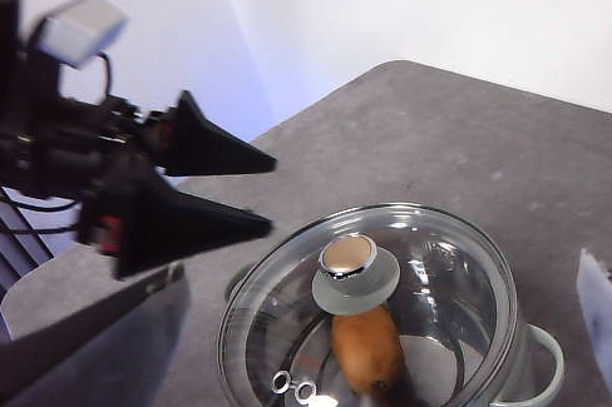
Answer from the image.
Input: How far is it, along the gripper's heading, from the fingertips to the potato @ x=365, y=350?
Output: 0.26 m
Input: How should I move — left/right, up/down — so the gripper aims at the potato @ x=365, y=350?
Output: left 0.02 m and down 0.23 m
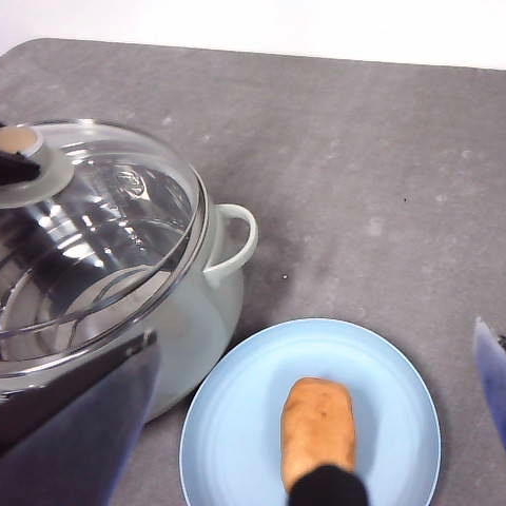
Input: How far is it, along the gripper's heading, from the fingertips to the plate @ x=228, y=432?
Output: 0.20 m
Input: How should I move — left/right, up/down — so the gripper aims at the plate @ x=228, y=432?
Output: left 0.08 m and down 0.21 m
